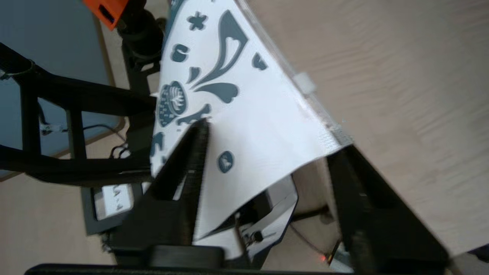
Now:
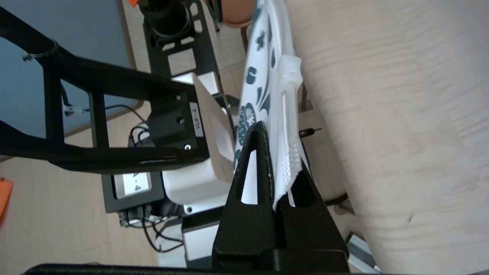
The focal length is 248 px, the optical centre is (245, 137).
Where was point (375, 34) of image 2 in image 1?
[337, 47]
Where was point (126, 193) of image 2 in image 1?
[107, 213]
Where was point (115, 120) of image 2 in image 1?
[97, 142]
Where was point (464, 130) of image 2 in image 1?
[421, 128]
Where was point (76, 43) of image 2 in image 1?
[54, 67]
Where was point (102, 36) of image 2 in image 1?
[82, 61]
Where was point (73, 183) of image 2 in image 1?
[52, 211]
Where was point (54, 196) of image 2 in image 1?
[29, 227]
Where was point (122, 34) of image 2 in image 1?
[101, 58]
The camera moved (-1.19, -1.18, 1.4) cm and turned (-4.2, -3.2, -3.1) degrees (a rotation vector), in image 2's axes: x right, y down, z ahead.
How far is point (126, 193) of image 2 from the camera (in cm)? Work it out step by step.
Same point in image 1: (107, 213)
Lens distortion: small
Without the rotation = (107, 213) rotated by (4.2, 3.2, 3.1) degrees = (124, 185)
Disparity in y = 185 - 193 = -8 px, too small to triangulate
Estimated depth: about 48.6 cm
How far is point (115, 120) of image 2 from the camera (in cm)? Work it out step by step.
Same point in image 1: (97, 142)
Lens distortion: small
Without the rotation = (97, 142) rotated by (4.2, 3.2, 3.1) degrees = (115, 117)
Disparity in y = 117 - 120 = -3 px, too small to triangulate
Estimated depth: about 128.4 cm
